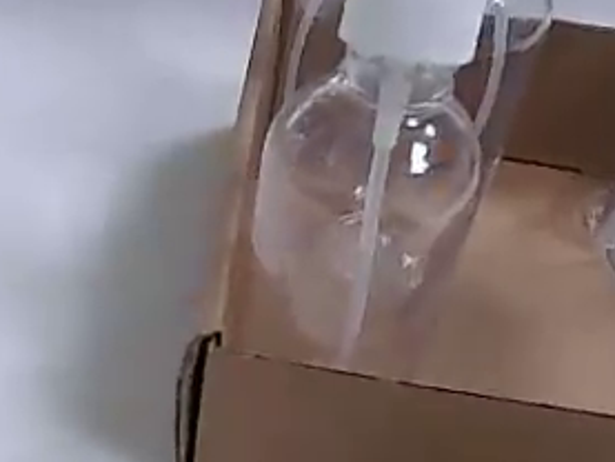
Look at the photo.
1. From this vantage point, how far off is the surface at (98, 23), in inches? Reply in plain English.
The surface at (98, 23) is at a depth of 14.4 in.
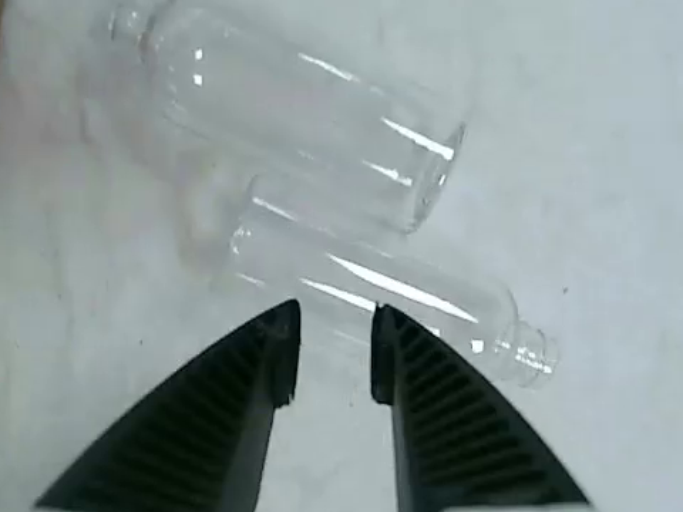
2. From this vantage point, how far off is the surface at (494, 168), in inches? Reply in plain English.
The surface at (494, 168) is at a depth of 9.0 in.
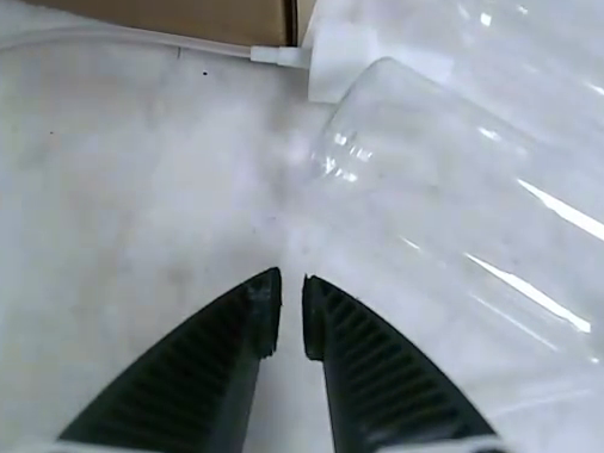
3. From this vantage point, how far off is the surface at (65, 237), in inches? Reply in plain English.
The surface at (65, 237) is at a depth of 6.1 in.
